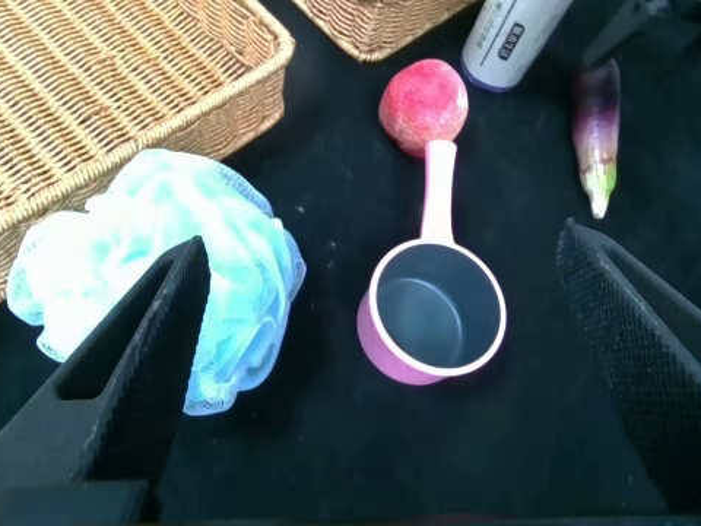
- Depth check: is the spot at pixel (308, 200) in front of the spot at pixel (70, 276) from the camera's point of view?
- no
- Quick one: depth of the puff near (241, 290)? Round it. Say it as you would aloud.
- twenty-three centimetres
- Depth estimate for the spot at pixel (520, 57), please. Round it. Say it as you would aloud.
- forty-one centimetres
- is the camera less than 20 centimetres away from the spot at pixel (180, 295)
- yes
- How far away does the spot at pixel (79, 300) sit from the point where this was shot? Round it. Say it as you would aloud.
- twenty-two centimetres
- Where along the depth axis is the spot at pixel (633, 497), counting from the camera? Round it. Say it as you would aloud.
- thirty-two centimetres
